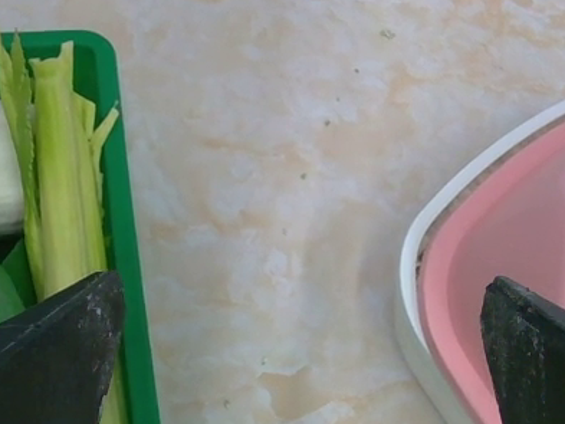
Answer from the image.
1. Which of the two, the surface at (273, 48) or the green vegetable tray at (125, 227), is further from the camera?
surface at (273, 48)
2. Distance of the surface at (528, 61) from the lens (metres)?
0.504
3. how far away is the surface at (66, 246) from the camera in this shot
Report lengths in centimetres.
28.6
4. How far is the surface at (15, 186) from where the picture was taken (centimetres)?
30.3
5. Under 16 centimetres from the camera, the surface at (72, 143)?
No
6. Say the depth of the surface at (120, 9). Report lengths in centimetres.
44.9
